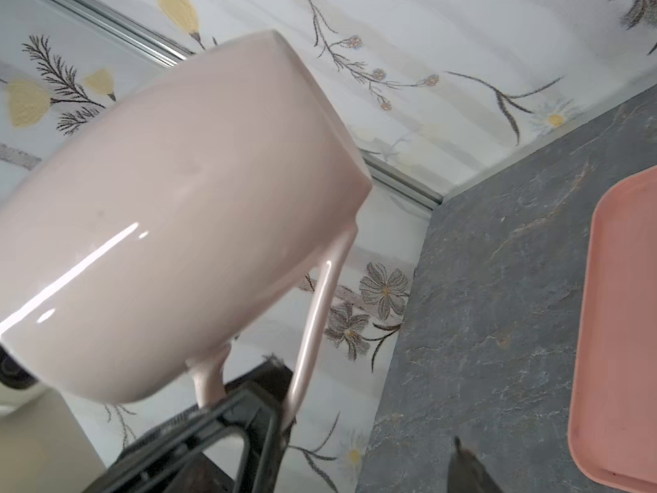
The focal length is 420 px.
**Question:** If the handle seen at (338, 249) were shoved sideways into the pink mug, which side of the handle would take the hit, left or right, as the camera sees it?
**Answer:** Left.

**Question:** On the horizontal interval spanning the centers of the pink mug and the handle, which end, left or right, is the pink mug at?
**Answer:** Left.

